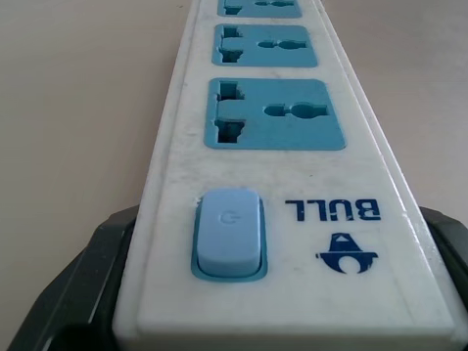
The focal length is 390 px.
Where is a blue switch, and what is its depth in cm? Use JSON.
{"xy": [229, 232], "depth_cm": 6.5}
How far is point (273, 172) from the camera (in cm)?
8.0
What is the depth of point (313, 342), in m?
0.058
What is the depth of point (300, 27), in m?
0.138
